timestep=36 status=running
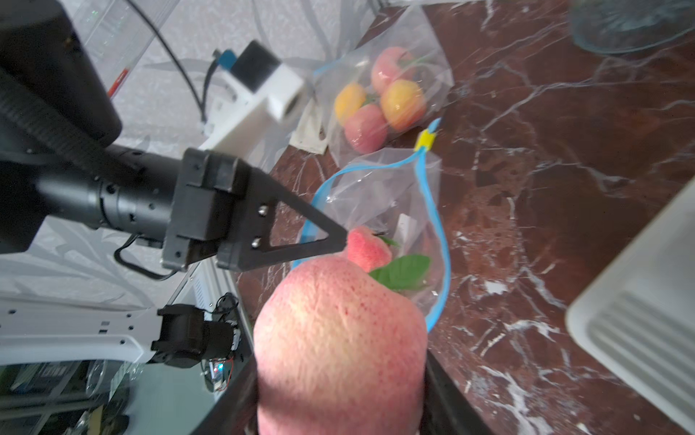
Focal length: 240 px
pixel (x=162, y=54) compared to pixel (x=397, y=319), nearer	Pixel (x=397, y=319).
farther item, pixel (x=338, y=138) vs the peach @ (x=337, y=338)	Pixel (x=338, y=138).
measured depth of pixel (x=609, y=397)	202 millimetres.
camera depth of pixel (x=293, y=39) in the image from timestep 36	584 millimetres.
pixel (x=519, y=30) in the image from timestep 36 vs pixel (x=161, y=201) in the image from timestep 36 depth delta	211 millimetres.
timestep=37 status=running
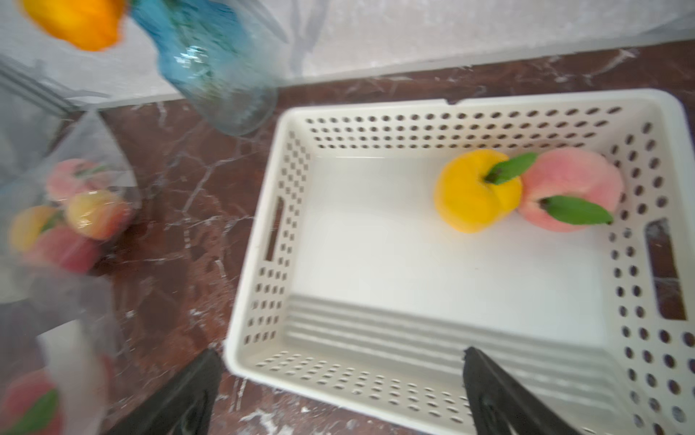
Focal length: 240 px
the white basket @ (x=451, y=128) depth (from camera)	257 millimetres.
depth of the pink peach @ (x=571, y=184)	201 millimetres.
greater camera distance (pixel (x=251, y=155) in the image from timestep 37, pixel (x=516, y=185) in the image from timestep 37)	Pixel (x=251, y=155) in the image from timestep 37.
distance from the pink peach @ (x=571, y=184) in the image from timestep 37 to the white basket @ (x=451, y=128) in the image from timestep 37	112 millimetres.
